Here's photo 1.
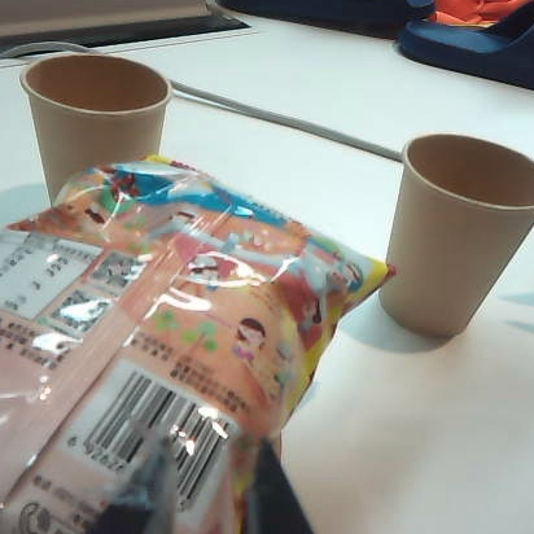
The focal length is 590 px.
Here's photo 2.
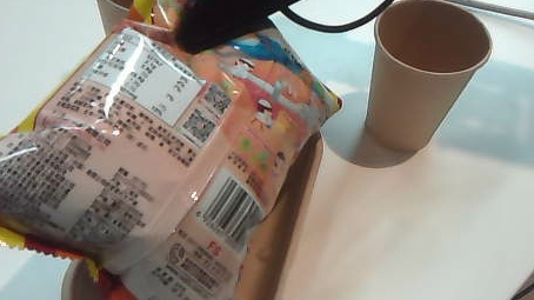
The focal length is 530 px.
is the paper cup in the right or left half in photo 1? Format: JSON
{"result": "right"}
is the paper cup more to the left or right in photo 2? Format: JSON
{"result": "right"}
